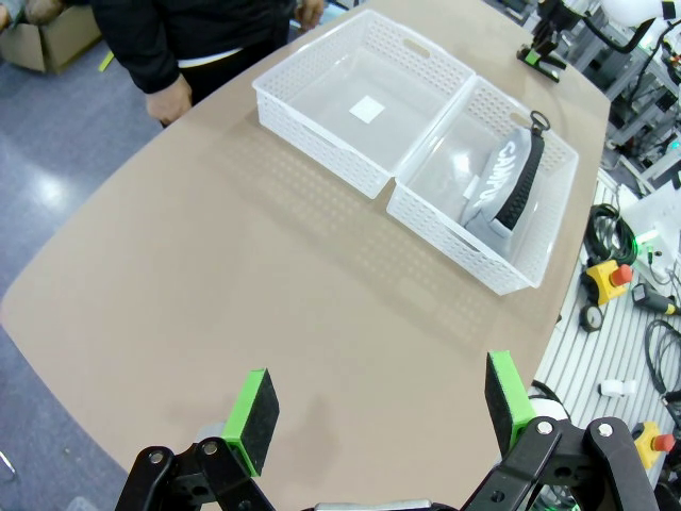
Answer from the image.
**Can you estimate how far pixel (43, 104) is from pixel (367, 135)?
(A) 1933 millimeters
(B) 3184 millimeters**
(A)

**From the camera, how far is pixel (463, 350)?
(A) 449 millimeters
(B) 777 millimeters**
(A)

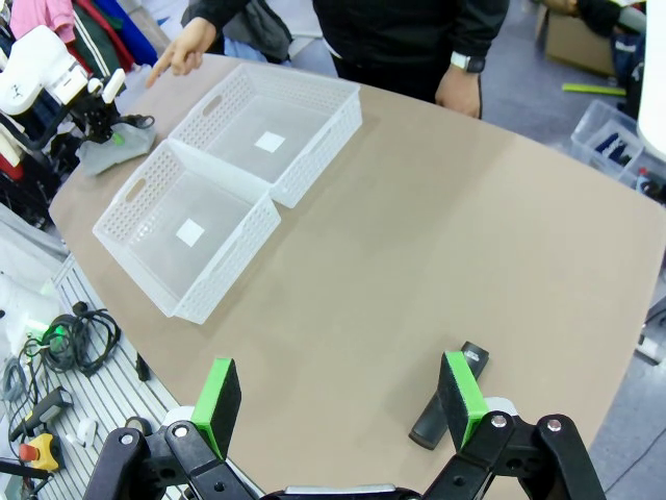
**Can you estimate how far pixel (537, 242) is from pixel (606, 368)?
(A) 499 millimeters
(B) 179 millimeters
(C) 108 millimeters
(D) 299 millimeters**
(B)

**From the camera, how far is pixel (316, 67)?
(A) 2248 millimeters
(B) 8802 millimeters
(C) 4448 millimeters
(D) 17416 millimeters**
(A)

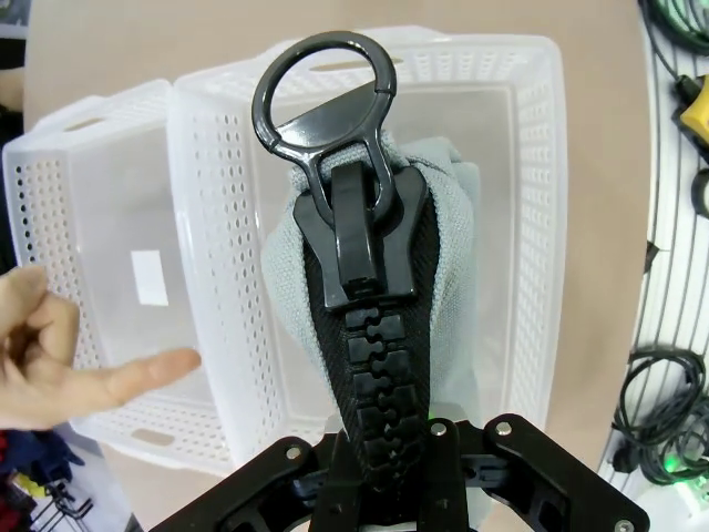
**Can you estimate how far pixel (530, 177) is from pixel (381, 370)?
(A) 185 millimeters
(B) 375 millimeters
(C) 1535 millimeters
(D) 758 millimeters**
(A)

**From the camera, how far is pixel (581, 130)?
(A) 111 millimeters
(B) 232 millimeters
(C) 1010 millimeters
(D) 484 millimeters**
(B)

